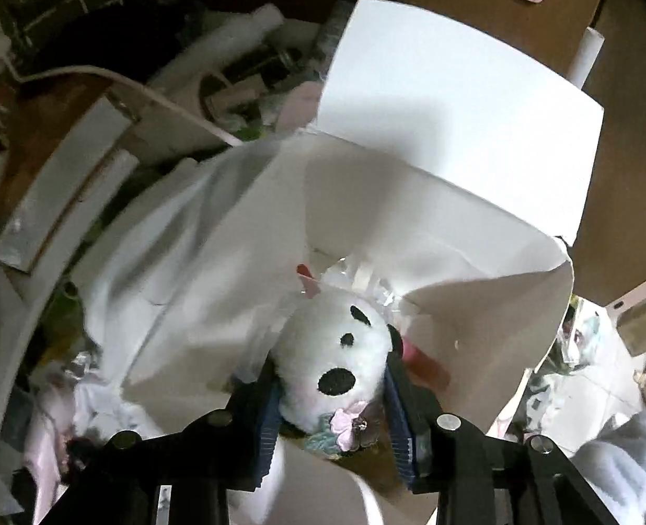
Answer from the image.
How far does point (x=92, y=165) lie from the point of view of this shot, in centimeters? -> ~19.3 cm
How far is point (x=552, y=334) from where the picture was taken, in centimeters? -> ~10.8 cm
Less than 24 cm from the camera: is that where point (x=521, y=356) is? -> yes
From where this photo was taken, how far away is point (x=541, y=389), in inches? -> ~26.4 in
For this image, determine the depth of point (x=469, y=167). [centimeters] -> ~12.8 cm
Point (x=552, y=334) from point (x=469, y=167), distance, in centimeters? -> ~8.1 cm
